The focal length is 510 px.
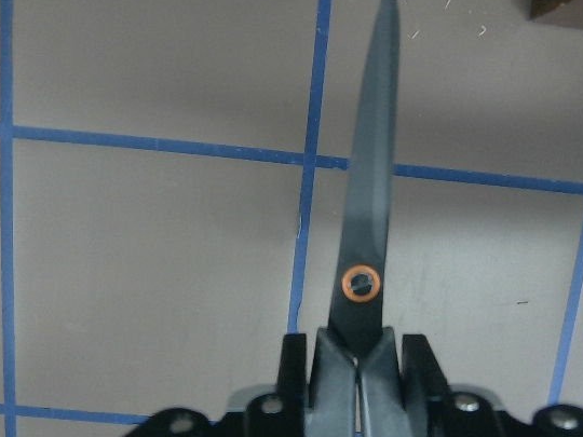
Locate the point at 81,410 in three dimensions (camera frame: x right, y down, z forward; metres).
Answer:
(-0.181, 0.166, 0.446)

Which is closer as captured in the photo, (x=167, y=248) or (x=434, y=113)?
(x=434, y=113)

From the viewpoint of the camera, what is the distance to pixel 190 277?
1.382 ft

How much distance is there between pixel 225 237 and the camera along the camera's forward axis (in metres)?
0.414

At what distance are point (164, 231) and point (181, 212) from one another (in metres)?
0.022

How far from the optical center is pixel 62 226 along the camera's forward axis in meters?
0.416

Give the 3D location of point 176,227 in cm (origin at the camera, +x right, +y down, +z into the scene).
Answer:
(-9.2, 0.7, 41.4)

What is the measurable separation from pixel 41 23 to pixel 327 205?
255 mm

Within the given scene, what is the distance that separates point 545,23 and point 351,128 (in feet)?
0.549

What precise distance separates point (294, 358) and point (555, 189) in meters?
0.344

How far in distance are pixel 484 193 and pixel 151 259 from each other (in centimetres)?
27.6

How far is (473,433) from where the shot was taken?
97 mm

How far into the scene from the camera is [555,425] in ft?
0.324

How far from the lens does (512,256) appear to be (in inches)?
16.14

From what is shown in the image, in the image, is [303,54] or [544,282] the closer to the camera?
[303,54]

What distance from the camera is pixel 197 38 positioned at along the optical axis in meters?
0.386

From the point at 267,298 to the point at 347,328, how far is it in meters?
0.282

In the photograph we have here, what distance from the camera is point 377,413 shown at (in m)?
0.137

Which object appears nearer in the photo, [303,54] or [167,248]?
[303,54]

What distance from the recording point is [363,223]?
0.481 feet

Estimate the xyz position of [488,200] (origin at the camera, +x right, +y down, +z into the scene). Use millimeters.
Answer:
(160, -15, 402)
